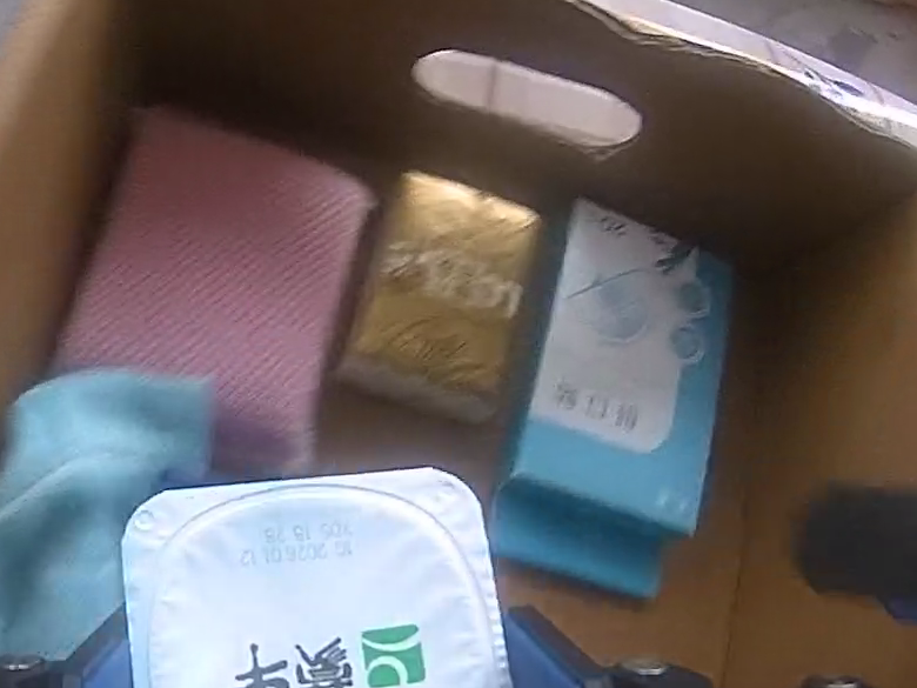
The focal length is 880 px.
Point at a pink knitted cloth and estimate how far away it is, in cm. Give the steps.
Position in the image: (218, 272)
Opposite edges: (94, 253), (331, 333)
Size in the image = sqrt((331 - 94)**2 + (333 - 253)**2) = 250 px
Physical size ~ 7.8 cm
Distance from the camera = focal length * physical size / size in the image = 880 * 7.8 / 250 = 27.5 cm
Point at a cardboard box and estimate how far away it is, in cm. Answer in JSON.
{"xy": [283, 22], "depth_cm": 25.9}
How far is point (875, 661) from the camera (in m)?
0.211
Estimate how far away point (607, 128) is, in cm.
28.4
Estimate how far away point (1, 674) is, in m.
0.095
